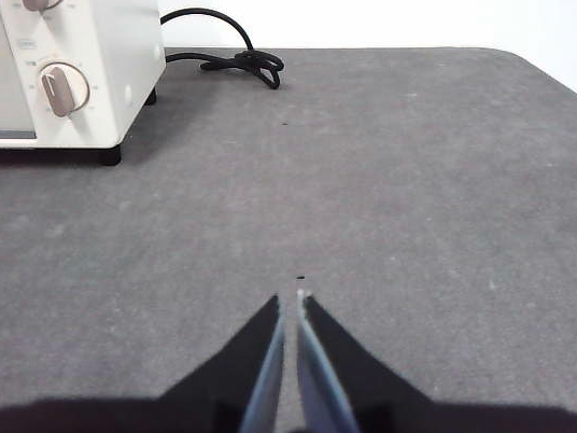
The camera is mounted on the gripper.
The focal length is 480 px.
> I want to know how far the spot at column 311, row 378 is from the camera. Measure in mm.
103
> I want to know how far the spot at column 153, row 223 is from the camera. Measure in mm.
364
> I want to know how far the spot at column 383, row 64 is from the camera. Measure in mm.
703
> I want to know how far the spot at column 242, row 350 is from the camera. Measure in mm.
95
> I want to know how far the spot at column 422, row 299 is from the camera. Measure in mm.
304
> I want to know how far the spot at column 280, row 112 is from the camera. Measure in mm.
549
